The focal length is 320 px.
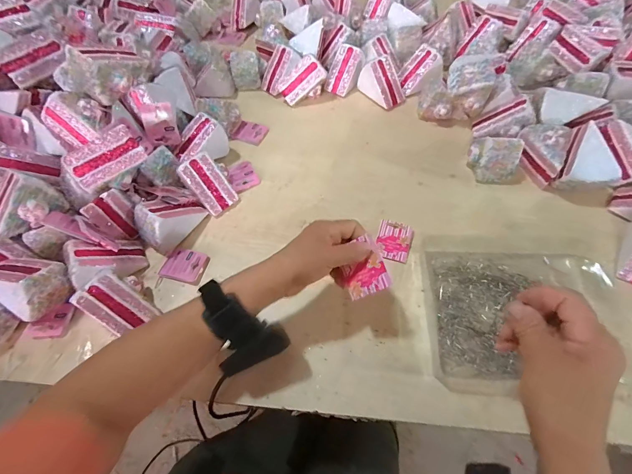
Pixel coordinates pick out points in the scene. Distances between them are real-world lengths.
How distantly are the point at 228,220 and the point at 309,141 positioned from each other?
0.21 meters

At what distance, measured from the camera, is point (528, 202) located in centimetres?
48.9

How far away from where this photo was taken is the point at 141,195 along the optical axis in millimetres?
445

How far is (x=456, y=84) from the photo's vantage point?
0.53 meters

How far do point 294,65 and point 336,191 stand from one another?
0.873 feet

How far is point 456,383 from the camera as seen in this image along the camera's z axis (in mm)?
364

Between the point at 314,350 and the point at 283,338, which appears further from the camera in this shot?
the point at 314,350

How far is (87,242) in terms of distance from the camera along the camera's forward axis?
391 millimetres

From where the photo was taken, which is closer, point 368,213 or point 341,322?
point 341,322

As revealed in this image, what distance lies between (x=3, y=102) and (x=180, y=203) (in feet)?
0.76

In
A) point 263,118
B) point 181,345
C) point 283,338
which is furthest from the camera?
point 263,118

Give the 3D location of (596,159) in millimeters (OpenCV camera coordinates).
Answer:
(385, -106, 443)

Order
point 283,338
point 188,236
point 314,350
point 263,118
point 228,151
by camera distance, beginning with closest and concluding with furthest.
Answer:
1. point 283,338
2. point 314,350
3. point 188,236
4. point 228,151
5. point 263,118

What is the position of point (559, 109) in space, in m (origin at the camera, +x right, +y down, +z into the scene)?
(0.385, -0.201, 0.511)

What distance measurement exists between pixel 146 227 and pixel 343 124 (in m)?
0.38

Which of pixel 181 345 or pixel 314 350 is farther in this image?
pixel 314 350

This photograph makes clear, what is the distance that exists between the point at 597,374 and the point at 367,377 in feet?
0.69

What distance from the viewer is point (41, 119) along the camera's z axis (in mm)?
411

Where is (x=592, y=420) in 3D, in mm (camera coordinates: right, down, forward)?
(184, 122, 215)

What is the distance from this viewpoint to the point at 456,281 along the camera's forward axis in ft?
1.39

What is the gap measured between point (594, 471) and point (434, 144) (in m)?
0.47

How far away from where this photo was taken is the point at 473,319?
0.40 metres

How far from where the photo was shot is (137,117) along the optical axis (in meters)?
0.45
